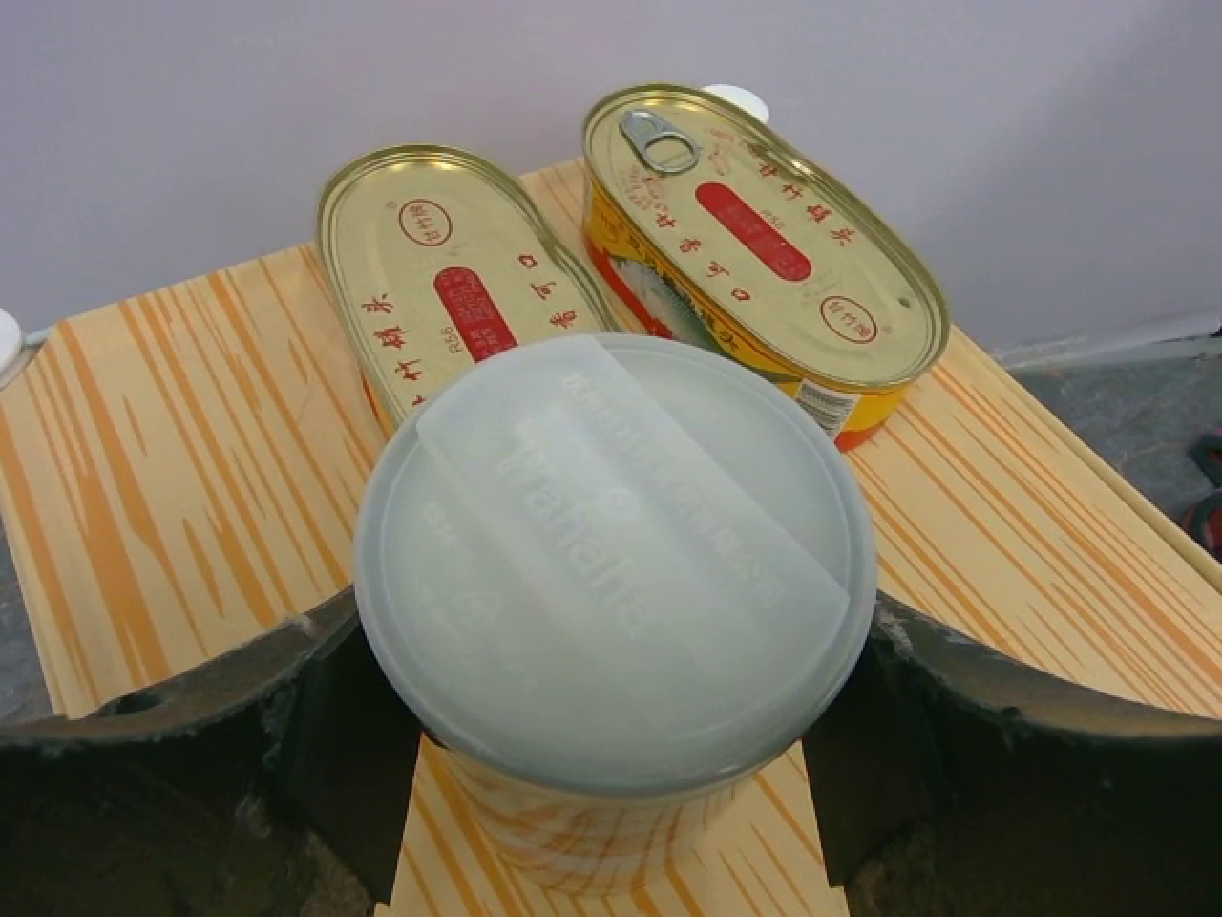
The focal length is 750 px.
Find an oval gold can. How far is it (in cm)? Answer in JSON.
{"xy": [739, 253], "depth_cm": 24.0}
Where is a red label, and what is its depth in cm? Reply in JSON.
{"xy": [791, 266], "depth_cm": 23.9}
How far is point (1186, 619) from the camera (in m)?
0.229
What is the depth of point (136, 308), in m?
0.241
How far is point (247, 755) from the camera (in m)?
0.069
